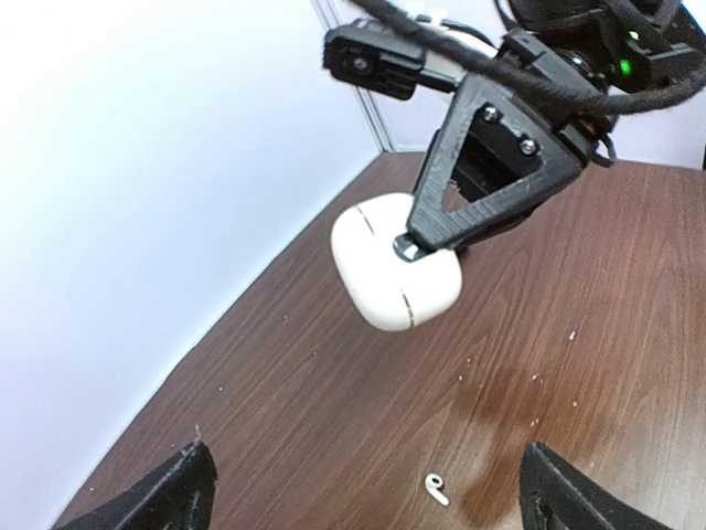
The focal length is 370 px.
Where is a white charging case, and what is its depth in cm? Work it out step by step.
Pixel: (398, 293)
Edge pixels: (366, 202), (425, 321)
Size in the image = sqrt((425 - 366)^2 + (321 - 202)^2) = 133 px
Physical size: about 5.0 cm
Depth = focal length * physical size / size in the image = 370 * 5.0 / 133 = 13.9 cm
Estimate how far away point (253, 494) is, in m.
0.346
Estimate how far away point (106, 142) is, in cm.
44.7
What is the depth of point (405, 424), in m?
0.348
